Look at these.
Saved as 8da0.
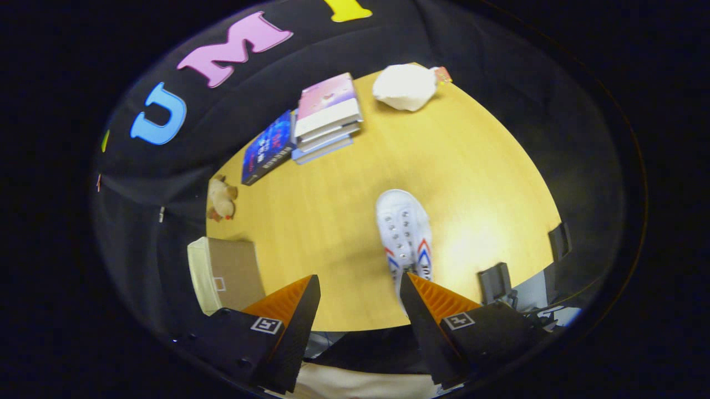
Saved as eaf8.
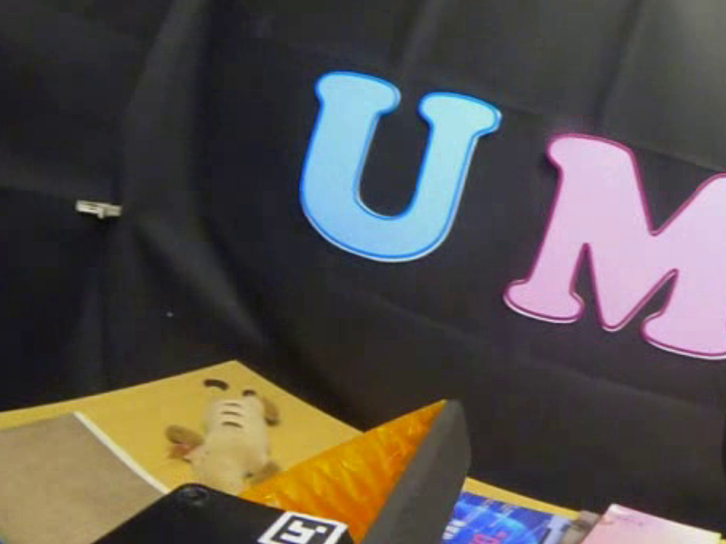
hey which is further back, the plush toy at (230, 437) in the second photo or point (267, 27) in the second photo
point (267, 27) in the second photo
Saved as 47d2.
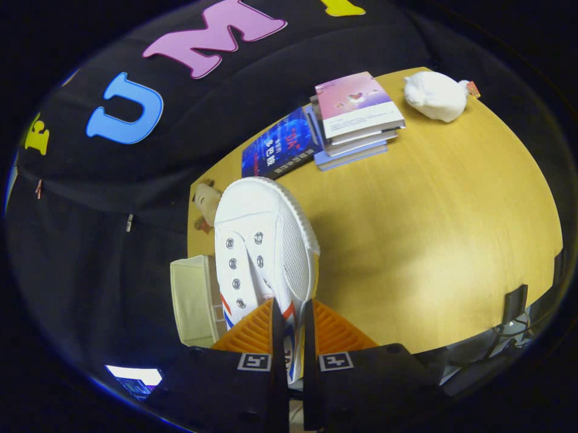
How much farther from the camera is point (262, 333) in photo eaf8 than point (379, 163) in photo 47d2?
75.5cm
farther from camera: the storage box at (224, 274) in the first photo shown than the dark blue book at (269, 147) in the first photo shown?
no
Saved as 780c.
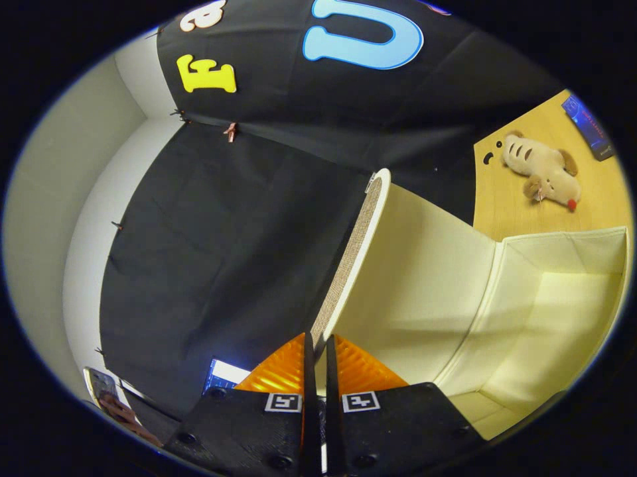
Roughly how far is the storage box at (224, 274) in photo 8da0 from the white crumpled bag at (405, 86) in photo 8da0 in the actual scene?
64.4cm
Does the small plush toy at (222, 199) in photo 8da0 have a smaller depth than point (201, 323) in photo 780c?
yes
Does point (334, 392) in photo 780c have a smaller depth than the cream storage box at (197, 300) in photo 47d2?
yes
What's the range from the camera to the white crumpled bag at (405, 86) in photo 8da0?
29.2cm
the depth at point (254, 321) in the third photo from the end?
112.8cm
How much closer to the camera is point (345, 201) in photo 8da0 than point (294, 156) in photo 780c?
53.0cm
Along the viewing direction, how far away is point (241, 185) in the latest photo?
87.0cm
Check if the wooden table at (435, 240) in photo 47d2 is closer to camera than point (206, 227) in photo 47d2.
yes
